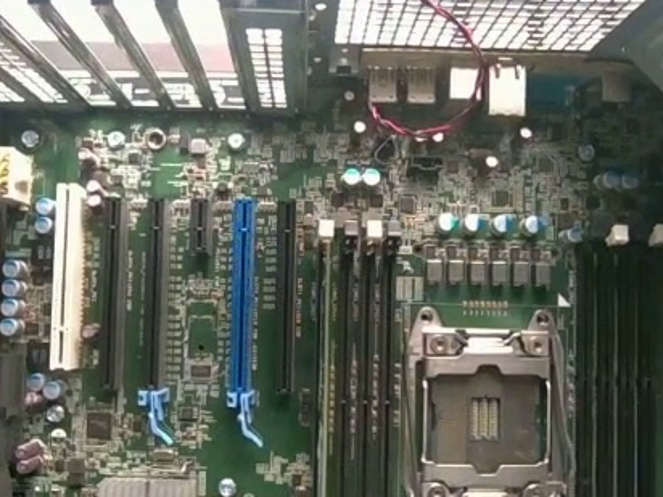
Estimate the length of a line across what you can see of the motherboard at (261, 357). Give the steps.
True size ≈ 26.8 cm
Edge pixels: (28, 357), (591, 357)
Size in pixels = 591 − 28 = 563 px
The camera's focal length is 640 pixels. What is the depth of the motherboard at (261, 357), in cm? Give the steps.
Depth = focal length × true size ÷ size in pixels = 640 × 26.8 ÷ 563 = 30.5 cm
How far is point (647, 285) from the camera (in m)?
0.306
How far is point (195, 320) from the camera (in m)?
0.305
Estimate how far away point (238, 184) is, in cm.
30.9
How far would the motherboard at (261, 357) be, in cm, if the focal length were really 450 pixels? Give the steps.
Depth = focal length × true size ÷ size in pixels = 450 × 26.8 ÷ 563 = 21.4 cm
